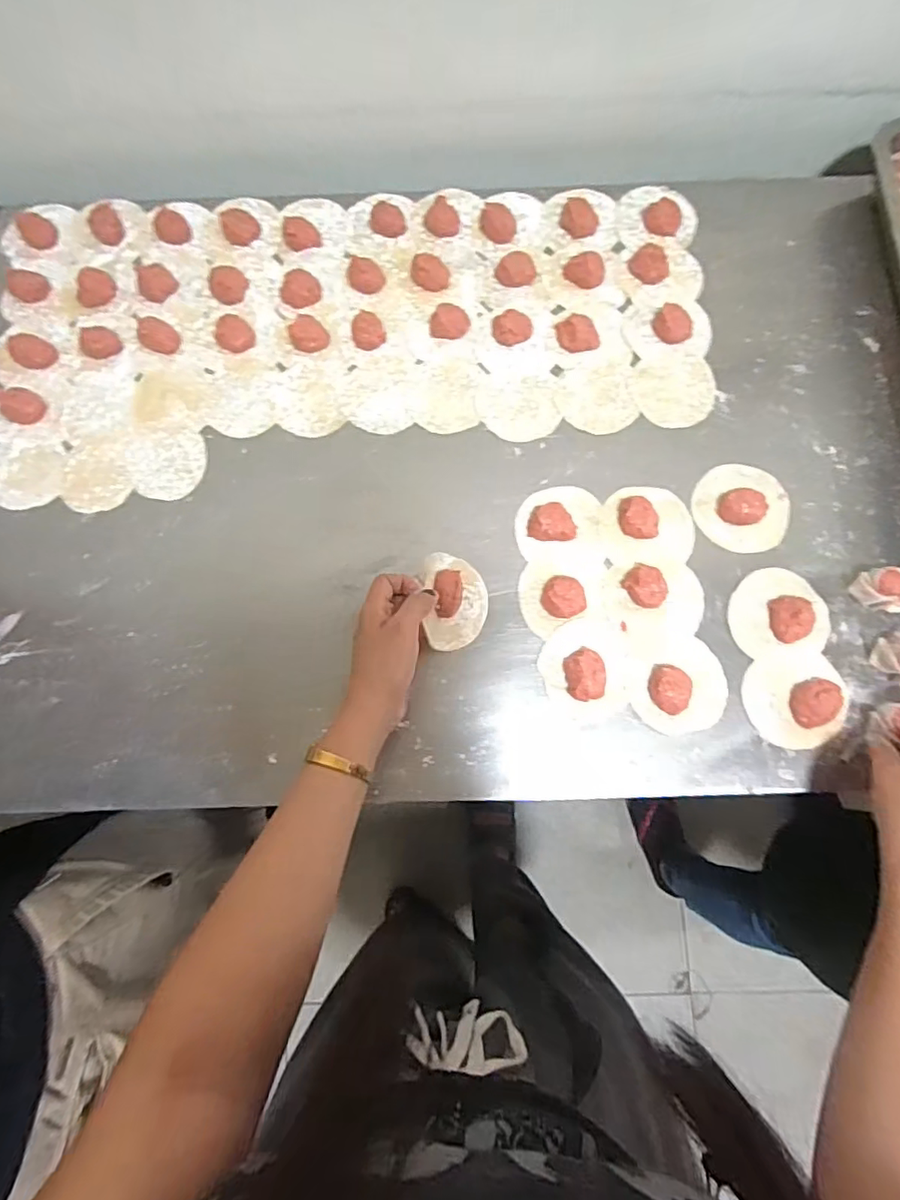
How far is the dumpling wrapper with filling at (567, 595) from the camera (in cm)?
49.9
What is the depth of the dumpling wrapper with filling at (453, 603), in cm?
48.9
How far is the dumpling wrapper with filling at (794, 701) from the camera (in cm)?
47.7
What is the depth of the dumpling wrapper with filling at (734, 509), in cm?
51.7
